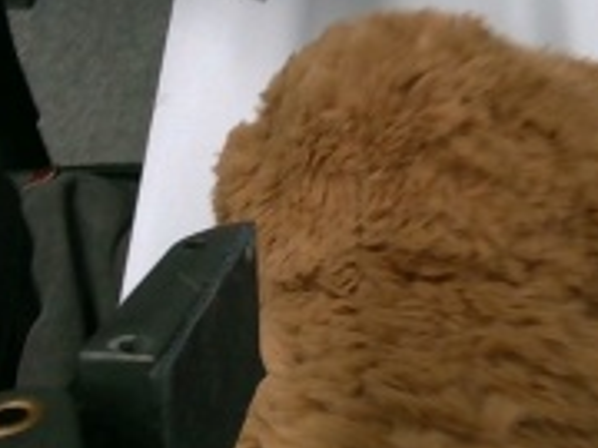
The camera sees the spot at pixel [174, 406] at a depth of 7 cm.
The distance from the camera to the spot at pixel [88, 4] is 130 cm.
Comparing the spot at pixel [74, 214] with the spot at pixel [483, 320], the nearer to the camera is the spot at pixel [483, 320].
